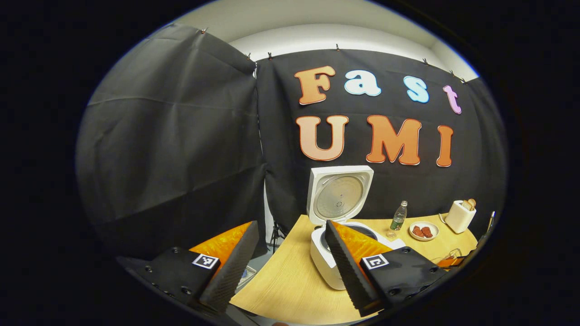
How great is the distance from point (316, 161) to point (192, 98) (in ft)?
2.69

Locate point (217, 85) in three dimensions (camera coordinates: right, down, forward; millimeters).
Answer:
(-398, -485, 602)

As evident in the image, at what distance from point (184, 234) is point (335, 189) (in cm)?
64.4

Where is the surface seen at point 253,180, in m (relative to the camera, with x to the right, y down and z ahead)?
(-0.250, 0.126, 0.954)

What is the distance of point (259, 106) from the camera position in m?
1.00

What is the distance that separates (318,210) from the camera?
48.1cm

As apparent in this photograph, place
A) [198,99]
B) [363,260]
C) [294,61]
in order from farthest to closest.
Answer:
[294,61] > [198,99] > [363,260]

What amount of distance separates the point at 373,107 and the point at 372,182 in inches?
20.47

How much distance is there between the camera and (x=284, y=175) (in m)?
1.08

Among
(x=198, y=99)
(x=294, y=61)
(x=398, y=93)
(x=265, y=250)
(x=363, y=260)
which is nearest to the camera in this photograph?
(x=363, y=260)

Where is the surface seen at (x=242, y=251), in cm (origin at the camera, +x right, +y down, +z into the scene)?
(-4.0, 8.2, 9.4)

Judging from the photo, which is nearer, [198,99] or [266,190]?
[198,99]

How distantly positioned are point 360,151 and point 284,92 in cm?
71.4

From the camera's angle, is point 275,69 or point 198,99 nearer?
point 198,99

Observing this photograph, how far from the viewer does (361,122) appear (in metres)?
0.76

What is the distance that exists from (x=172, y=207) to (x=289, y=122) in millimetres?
922

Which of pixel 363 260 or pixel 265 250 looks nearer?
pixel 363 260

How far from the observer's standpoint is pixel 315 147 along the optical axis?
2.999 ft

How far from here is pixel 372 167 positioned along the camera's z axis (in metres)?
0.76

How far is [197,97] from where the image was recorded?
497 millimetres

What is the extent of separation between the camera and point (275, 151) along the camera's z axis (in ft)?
3.43

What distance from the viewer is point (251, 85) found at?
3.014ft

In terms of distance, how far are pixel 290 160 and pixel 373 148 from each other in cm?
58.1
